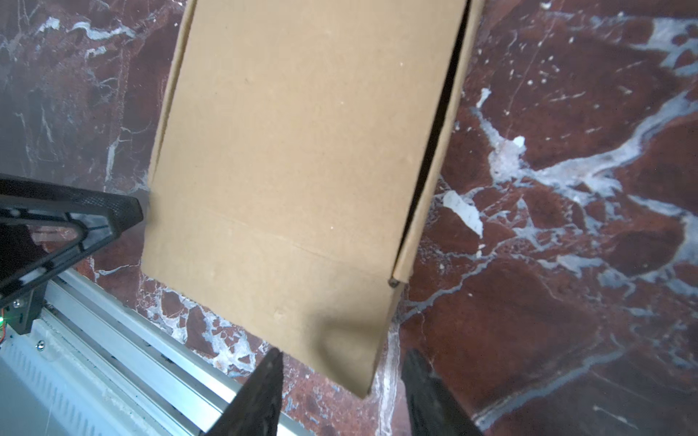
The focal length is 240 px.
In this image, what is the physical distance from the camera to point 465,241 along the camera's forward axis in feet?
0.434

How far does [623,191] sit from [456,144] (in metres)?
0.074

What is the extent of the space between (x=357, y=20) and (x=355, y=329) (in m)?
0.122

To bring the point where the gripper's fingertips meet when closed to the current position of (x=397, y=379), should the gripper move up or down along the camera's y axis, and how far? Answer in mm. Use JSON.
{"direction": "down", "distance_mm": 35}

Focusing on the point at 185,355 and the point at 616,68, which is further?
the point at 185,355

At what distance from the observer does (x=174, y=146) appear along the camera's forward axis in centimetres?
13.9

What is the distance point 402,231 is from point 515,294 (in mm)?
75

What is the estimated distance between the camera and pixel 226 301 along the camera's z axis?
0.127 meters

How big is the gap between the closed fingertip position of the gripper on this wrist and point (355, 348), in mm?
11

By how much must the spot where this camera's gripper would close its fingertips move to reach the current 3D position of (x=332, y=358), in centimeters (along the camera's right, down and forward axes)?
(-0.2, 0.6, 1.2)

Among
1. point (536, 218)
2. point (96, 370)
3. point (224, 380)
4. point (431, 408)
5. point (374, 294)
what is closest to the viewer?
point (431, 408)

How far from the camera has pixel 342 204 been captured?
10.5 cm

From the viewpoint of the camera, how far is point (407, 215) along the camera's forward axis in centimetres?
9.7

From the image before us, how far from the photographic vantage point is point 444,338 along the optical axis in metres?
0.133

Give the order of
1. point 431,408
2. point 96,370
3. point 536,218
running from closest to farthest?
point 431,408
point 536,218
point 96,370

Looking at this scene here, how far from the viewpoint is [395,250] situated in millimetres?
98

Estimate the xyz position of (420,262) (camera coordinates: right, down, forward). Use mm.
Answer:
(46, 23, 139)

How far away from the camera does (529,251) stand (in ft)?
0.401

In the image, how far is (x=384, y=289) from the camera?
0.098 meters

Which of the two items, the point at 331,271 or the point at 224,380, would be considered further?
the point at 224,380

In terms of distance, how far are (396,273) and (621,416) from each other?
11.9 cm

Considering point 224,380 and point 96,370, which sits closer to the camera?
point 224,380

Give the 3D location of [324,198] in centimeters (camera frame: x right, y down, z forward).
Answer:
(-0.7, -0.9, 10.8)

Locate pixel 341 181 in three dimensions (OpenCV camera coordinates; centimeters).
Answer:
(0.1, -1.5, 10.6)

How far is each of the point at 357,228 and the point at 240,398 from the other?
0.215 ft

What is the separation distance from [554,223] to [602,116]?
0.169ft

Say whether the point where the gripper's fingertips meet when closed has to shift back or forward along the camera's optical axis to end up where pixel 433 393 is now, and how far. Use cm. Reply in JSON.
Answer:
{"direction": "back", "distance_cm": 2.5}
